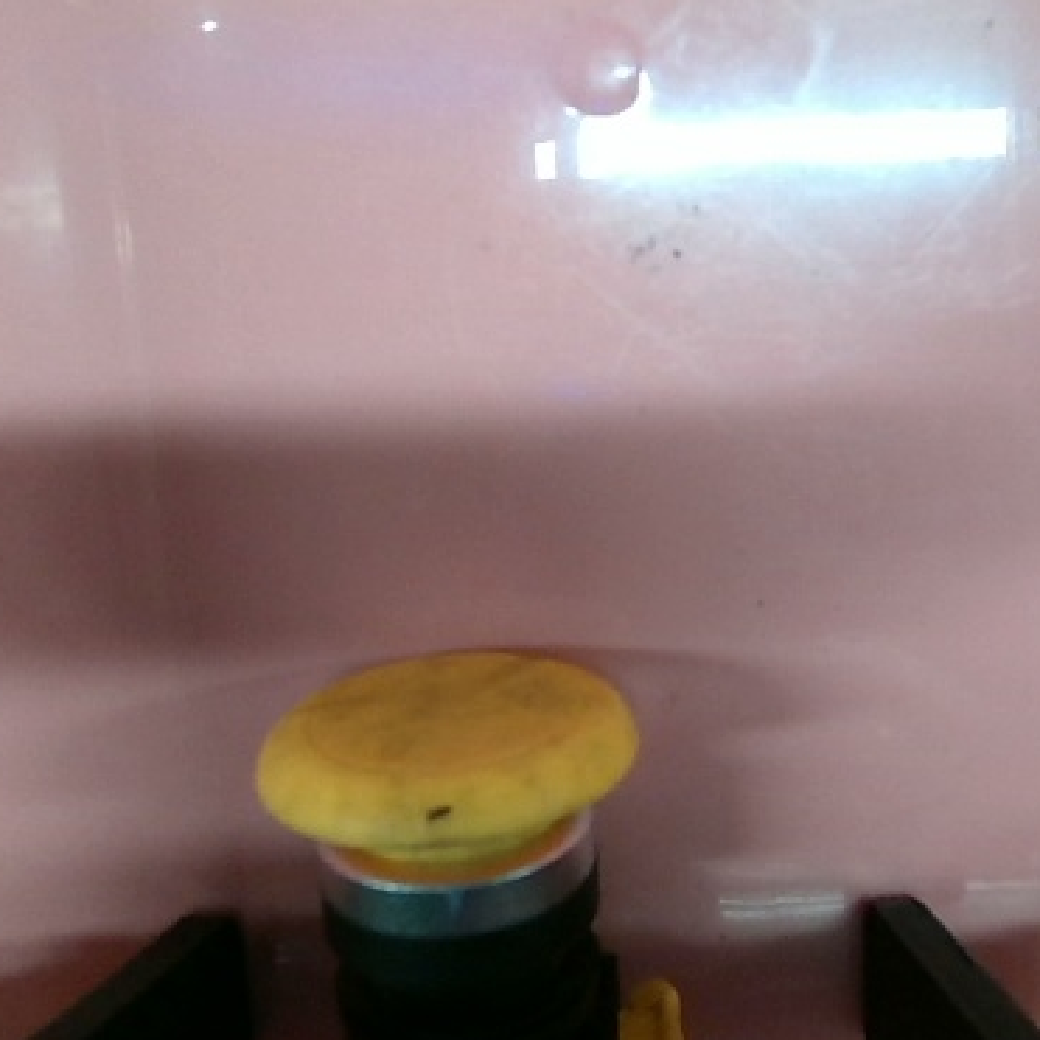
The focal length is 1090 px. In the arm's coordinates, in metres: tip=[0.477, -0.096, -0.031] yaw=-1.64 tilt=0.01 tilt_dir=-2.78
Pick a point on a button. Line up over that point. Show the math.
Button: pixel (458, 915)
Spot straight below the gripper: (566, 931)
Offset right in the image ≈ -0.008 m
Offset up in the image ≈ 0.027 m
Image right, in the arm's axes = (cos(yaw), sin(yaw)) = (cos(-1.64), sin(-1.64)) = (-0.069, -0.998)
Image up, in the arm's axes = (-sin(yaw), cos(yaw)) = (0.998, -0.069)
Move = offset right * image right + offset up * image up = -0.008 * (-0.069, -0.998) + 0.027 * (0.998, -0.069) = (0.027, 0.006) m
Target = tip + move = (0.477, -0.096) + (0.027, 0.006) = (0.504, -0.090) m
Length of the move = sqrt(0.027^2 + 0.006^2) = 0.028 m
Lined up before the move (within 0.02 m)? 0.028 >= 0.02, so no
